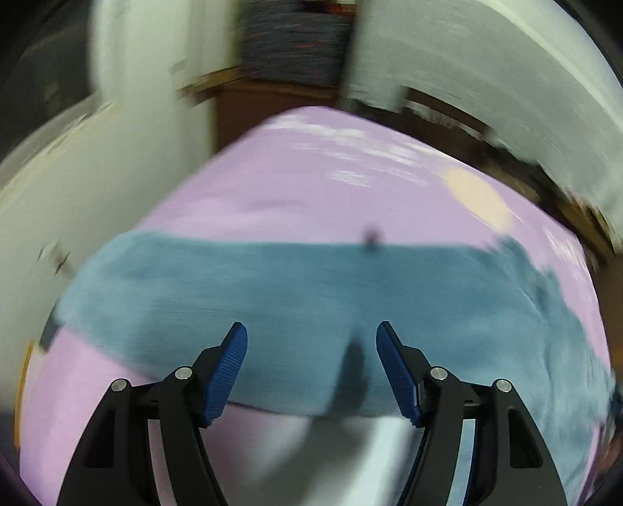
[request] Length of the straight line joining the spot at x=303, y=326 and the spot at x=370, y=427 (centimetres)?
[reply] 7.7 centimetres or so.
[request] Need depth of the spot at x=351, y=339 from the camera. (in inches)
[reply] It's about 5.5 inches away.
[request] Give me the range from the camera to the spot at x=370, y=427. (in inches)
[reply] I'd estimate 4.6 inches.
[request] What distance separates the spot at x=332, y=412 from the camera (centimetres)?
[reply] I'd estimate 11.6 centimetres.
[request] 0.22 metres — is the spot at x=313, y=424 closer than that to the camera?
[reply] Yes
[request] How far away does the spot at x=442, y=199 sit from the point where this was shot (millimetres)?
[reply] It's about 292 millimetres away.
